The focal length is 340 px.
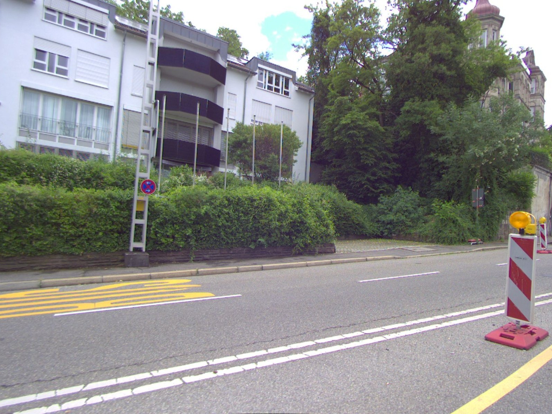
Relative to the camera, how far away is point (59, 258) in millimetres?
9091

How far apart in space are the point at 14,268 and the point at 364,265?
9.55 metres

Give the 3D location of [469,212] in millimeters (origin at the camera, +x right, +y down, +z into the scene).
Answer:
(11708, 317, 20693)

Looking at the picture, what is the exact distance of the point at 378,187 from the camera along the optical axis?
2386 centimetres

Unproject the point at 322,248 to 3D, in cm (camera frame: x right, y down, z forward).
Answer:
(184, 157, 1339)

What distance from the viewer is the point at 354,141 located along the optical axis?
23.3m

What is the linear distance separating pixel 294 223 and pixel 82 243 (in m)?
7.02

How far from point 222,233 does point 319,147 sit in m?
22.8

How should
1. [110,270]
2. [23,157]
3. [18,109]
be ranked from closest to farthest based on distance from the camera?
1. [110,270]
2. [23,157]
3. [18,109]

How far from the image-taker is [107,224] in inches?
378

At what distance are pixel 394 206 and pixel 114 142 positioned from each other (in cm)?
1751

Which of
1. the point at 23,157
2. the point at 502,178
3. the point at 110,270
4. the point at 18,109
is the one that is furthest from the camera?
the point at 502,178

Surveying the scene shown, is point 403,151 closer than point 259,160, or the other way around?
point 259,160

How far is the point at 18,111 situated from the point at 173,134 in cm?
830

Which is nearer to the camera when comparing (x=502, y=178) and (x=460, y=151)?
(x=460, y=151)

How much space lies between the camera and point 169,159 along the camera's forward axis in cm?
2168

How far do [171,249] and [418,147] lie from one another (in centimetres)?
2248

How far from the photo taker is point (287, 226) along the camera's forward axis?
41.1ft

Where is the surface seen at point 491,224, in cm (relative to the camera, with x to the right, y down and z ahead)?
(1260, 99, 1990)

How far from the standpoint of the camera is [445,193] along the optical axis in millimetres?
23421

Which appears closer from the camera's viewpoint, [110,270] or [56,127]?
[110,270]

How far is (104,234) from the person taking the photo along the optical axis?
9.61 meters

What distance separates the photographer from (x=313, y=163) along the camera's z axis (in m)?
33.1
